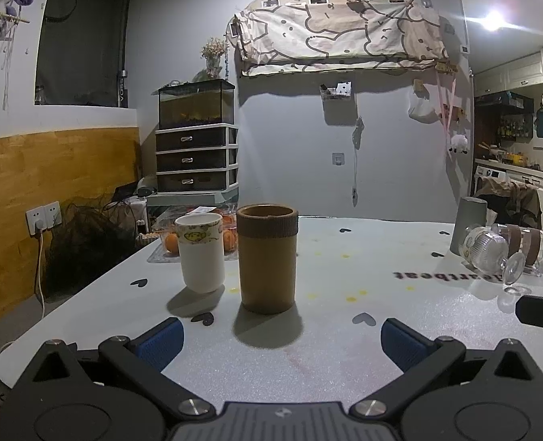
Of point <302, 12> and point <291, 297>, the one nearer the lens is point <291, 297>.
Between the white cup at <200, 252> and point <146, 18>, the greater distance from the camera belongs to point <146, 18>.
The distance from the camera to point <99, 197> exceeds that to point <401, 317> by 83 centimetres.
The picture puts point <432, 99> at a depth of 116 centimetres.
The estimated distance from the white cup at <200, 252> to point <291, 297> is 13 centimetres.
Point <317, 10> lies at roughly 114 centimetres from the camera.
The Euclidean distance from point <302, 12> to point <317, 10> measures 7 centimetres.
